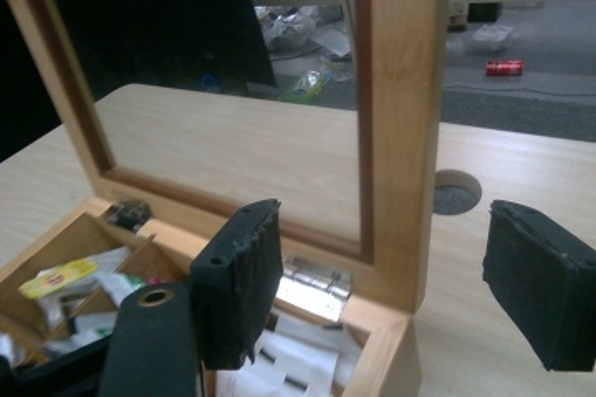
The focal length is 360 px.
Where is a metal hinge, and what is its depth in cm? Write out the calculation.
Location: (315, 285)
Edges: (307, 309), (320, 265)
Apparent size = √((320 − 307)² + (309 − 265)²) = 46 px
Real size ≈ 1.9 cm
Depth = focal length × real size / apparent size = 360 × 1.9 / 46 = 14.9 cm
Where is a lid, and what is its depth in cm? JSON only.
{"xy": [366, 161], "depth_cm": 12.1}
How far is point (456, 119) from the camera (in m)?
1.347
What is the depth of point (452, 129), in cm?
33.1
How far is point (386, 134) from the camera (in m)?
0.112
